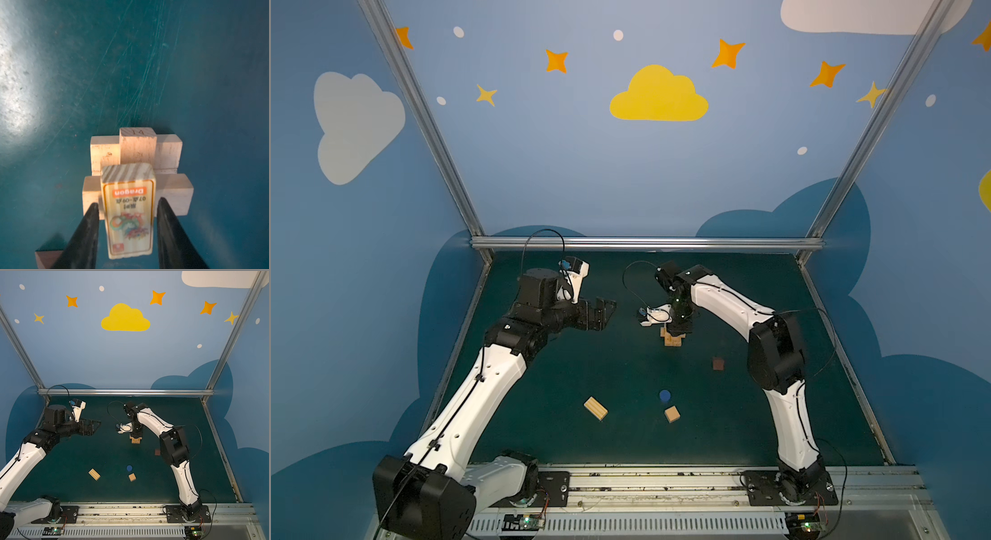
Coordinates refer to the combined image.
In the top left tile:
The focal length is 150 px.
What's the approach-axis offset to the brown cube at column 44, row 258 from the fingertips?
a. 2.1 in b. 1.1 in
b
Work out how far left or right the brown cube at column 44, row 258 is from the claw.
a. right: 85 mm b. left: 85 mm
b
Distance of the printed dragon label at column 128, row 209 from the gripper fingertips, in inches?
0.5 in
